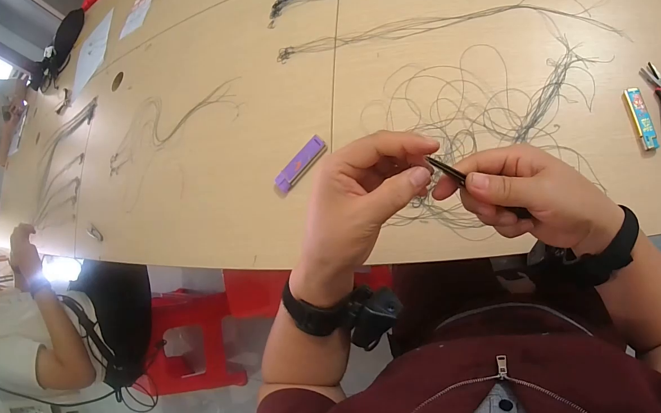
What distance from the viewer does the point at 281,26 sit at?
0.479 m

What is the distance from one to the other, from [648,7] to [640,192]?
0.288m

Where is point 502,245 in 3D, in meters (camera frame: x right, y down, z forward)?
(0.173, 0.042, 0.319)

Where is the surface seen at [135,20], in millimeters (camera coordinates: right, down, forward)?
(-539, -458, 699)

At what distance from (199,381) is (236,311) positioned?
0.538m

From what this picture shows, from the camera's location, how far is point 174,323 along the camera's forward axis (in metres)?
1.012

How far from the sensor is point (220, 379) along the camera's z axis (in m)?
1.088

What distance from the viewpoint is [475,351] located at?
0.265 metres

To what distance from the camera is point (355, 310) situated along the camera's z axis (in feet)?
0.935

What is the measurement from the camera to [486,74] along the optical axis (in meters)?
0.352

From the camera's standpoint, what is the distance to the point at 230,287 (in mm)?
761

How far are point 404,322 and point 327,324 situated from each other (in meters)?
0.311

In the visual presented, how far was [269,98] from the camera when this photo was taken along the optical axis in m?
0.458

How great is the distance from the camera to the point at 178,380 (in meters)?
0.965

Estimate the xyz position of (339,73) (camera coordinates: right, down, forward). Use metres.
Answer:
(0.007, -0.171, 0.423)
